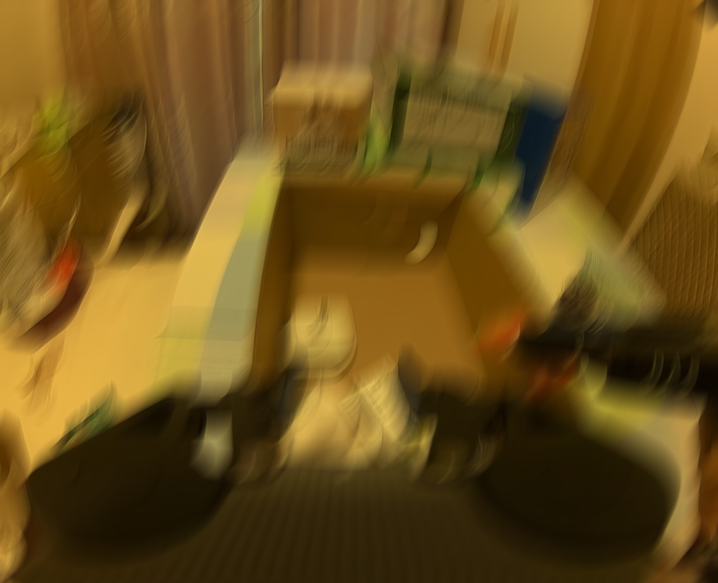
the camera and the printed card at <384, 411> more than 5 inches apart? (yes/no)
Yes.
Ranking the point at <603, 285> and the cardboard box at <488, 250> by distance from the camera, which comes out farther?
I think the point at <603, 285>.
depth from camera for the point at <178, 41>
It's roughly 38.8 inches from the lens.
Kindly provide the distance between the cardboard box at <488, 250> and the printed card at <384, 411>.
I get 7.4 inches.
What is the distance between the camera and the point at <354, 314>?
Its depth is about 15.0 inches.
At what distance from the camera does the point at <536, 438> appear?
Roughly 2.4 inches from the viewpoint.
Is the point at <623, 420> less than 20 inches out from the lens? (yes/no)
Yes.
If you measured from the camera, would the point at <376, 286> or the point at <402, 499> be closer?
The point at <402, 499> is nearer the lens.
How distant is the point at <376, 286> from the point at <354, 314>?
That's roughly 2.1 inches.
